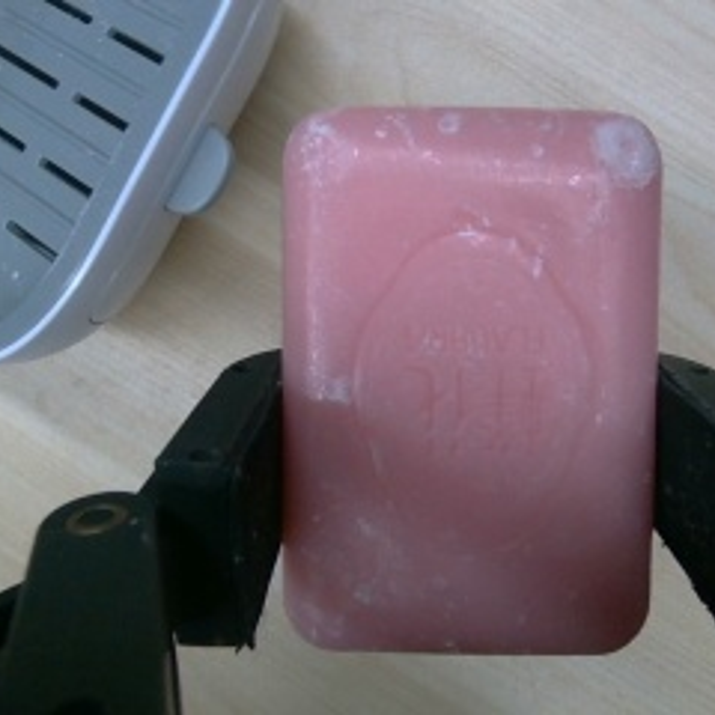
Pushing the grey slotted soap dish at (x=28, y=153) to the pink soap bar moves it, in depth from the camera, closer
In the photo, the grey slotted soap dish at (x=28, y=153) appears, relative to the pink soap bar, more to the left.
